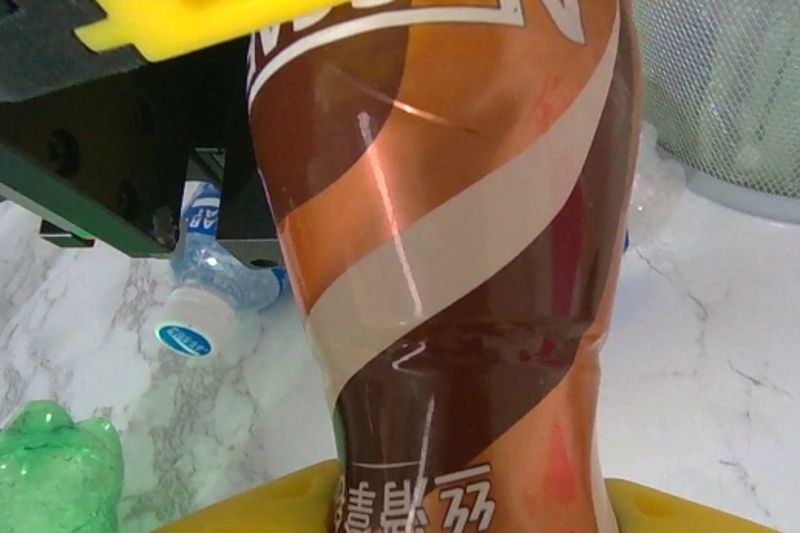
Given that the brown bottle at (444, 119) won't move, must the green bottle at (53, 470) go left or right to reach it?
Right.

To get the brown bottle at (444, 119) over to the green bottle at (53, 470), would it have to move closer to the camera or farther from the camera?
Farther.

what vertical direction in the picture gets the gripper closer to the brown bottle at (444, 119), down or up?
Up.

